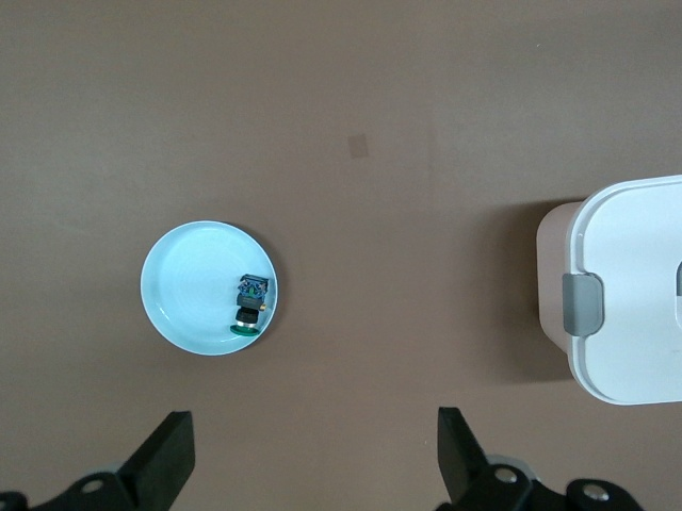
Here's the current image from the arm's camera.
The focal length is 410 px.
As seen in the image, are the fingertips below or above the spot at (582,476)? above
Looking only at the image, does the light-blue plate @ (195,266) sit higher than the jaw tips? yes
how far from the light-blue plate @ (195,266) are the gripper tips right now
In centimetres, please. 44.8 cm
